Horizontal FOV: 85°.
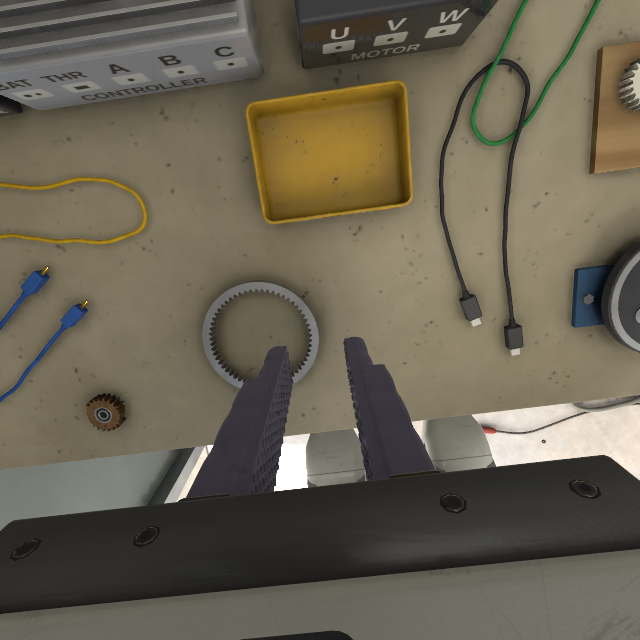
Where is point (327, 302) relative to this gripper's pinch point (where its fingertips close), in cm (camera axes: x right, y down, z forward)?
(1.0, -4.5, 20.6)

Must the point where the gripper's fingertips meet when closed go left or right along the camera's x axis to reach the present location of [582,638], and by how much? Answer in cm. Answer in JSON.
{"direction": "right", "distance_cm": 3.3}

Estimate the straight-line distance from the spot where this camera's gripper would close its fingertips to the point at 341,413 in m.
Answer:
0.264

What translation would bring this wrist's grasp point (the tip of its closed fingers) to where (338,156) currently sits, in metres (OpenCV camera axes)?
(0.021, -0.195, 0.160)

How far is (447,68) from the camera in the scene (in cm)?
34.9

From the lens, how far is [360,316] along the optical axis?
0.417m

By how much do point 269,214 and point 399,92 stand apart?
0.561 ft

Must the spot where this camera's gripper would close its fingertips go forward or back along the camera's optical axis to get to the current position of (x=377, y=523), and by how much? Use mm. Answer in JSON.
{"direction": "back", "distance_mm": 144}

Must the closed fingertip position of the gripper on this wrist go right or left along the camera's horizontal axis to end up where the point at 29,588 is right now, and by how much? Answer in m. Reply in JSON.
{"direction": "left", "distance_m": 0.048}

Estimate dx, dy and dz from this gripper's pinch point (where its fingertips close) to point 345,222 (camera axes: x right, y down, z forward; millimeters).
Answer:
(29, -132, 182)

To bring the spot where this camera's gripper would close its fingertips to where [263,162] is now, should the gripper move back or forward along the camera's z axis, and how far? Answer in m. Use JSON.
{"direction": "forward", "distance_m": 0.160}

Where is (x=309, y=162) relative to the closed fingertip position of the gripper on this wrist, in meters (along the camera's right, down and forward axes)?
(-0.010, -0.190, 0.162)

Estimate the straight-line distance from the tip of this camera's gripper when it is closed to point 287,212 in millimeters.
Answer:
227

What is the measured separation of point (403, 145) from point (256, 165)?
0.145 metres

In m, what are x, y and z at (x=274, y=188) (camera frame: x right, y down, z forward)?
(-0.049, -0.141, 0.375)

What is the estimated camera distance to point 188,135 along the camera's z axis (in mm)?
365

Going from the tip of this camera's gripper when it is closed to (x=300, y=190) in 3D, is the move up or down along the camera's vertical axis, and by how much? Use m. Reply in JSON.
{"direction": "up", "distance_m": 0.163}

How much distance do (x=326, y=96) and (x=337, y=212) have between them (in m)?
0.104

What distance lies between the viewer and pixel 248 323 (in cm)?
41.9

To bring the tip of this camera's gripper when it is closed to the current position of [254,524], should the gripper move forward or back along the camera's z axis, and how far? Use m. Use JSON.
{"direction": "back", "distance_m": 0.140}
